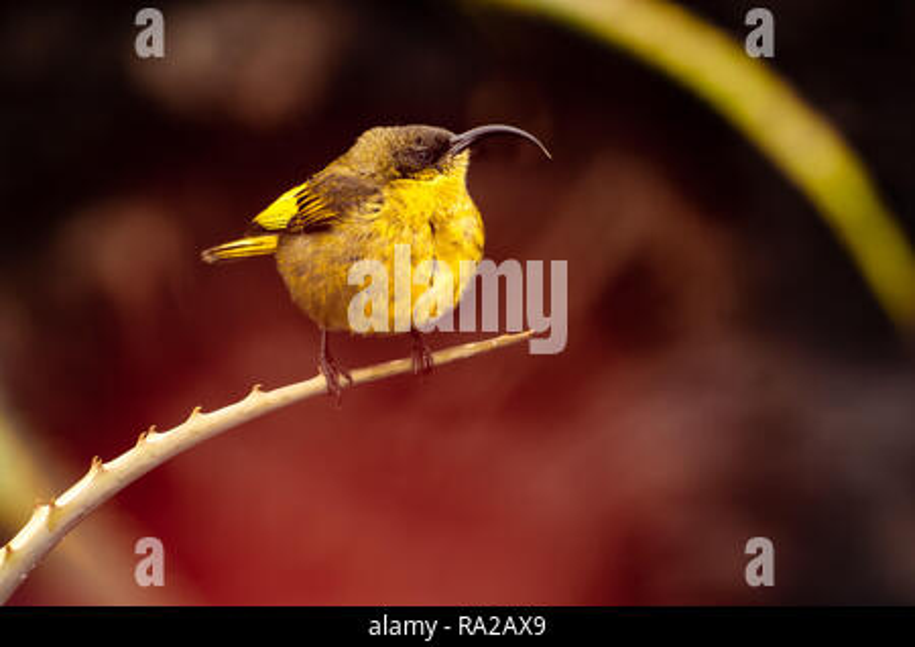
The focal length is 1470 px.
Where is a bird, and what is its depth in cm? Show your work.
Pixel: (373, 226)
Opposite edges: (287, 287), (519, 129)
Size in pixels = sqrt((519 - 287)^2 + (287 - 129)^2) = 281 px
Real size ≈ 8.0 cm
Distance = focal length * real size / size in pixels = 1470 * 8.0 / 281 = 41.9 cm
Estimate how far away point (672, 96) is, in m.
0.463
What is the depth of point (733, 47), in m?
0.458
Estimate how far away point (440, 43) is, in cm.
46.3
